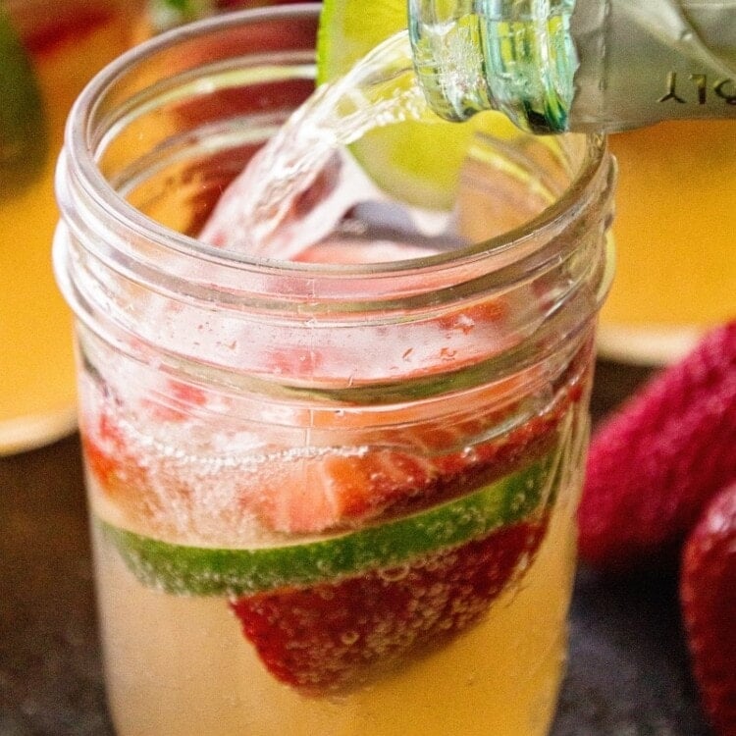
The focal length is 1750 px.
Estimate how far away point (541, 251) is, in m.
0.208
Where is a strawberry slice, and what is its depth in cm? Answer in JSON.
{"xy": [381, 611], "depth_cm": 21.8}
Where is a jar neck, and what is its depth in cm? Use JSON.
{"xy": [309, 299], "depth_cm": 20.0}
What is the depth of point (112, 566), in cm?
24.0
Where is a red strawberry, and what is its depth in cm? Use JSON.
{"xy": [393, 474], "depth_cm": 21.2}
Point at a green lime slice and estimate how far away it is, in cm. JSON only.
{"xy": [339, 548], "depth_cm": 21.3}
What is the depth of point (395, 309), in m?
0.200
